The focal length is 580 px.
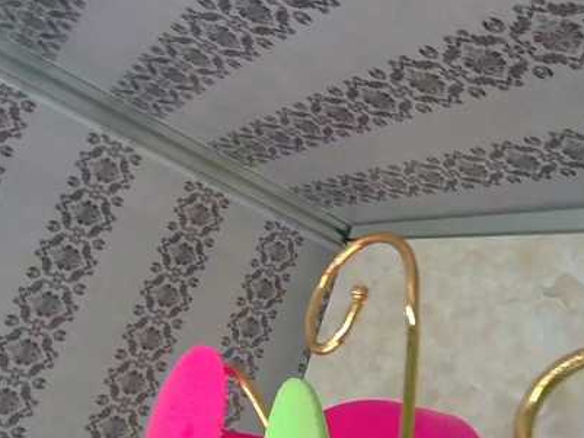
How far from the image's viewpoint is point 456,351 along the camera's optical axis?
58.2cm

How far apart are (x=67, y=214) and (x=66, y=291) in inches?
3.69

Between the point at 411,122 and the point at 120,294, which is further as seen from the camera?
the point at 120,294

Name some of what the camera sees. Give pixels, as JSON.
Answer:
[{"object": "gold hook", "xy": [361, 291]}]

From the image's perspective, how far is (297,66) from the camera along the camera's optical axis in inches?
20.07

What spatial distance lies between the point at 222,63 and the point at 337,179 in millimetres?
236

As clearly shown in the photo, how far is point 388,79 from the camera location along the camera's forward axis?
0.479 m

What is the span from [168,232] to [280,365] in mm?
262

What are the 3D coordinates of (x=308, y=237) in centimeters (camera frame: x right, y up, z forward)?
(2.5, -3.0, 88.5)

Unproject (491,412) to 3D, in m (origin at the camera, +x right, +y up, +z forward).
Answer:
(0.187, -0.181, 0.515)

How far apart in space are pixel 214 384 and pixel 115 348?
0.536 metres

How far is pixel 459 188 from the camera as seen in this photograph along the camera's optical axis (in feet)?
2.048

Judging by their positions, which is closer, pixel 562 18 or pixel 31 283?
pixel 562 18

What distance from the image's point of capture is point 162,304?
764 millimetres

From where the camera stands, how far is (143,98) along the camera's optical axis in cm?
69.3

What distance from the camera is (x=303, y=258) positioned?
879 millimetres

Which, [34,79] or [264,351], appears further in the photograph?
[264,351]

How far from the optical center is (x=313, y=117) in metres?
0.592
